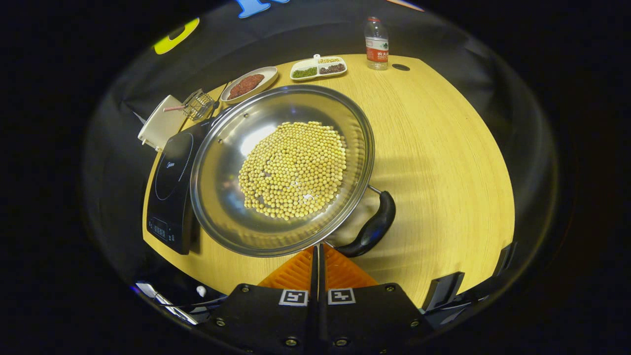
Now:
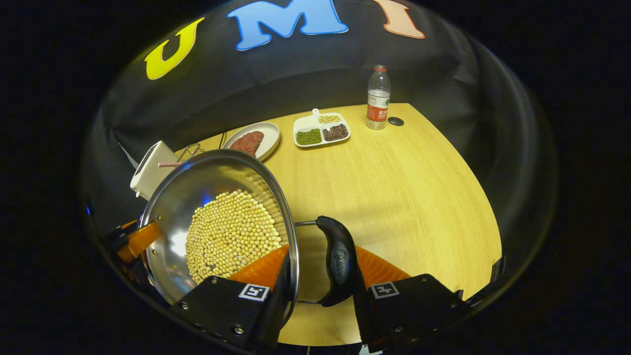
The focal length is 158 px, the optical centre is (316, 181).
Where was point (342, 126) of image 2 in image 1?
[340, 65]
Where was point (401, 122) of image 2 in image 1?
[407, 68]
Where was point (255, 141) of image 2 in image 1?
[255, 81]
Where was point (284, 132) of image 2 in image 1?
[282, 72]
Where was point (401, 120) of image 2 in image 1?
[407, 67]
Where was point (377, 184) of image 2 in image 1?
[369, 109]
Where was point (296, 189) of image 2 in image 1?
hidden
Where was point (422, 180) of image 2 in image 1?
[422, 114]
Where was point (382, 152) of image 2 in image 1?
[379, 86]
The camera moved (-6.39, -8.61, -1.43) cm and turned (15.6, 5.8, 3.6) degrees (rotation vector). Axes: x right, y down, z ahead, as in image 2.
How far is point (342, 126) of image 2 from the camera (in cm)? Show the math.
Same point in image 1: (340, 65)
Lens distortion: too large to triangulate
Estimated depth ≈ 42.6 cm
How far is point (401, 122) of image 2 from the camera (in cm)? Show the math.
Same point in image 1: (407, 68)
Lens distortion: too large to triangulate
Estimated depth ≈ 42.2 cm
